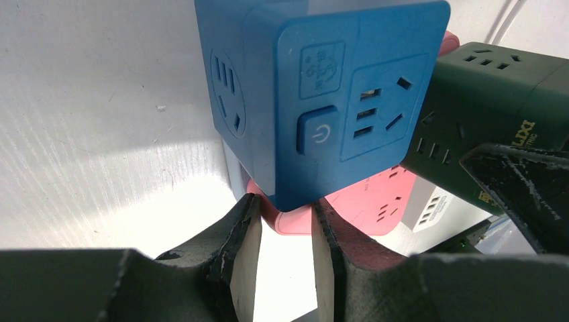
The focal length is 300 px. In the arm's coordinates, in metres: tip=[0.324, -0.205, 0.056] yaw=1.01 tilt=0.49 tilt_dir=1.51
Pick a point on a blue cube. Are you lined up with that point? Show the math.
Blue cube: at (315, 94)
Going straight down, the gripper lands at: (252, 153)
Error right in the picture ≈ -0.002 m
Error up in the picture ≈ 0.069 m
Picture right, in the arm's axes = (cos(yaw), sin(yaw)) = (cos(1.01), sin(1.01)) = (0.532, 0.847)
Picture up, in the arm's axes = (-sin(yaw), cos(yaw)) = (-0.847, 0.532)
Move = error right × picture right + error up × picture up = -0.002 × (0.532, 0.847) + 0.069 × (-0.847, 0.532) = (-0.060, 0.035) m
Target = tip + move = (0.324, -0.205) + (-0.060, 0.035) = (0.264, -0.170) m
Distance to move = √((-0.060)² + 0.035²) = 0.069 m
Lined up (within 0.02 m)? 0.069 ≥ 0.02, so no
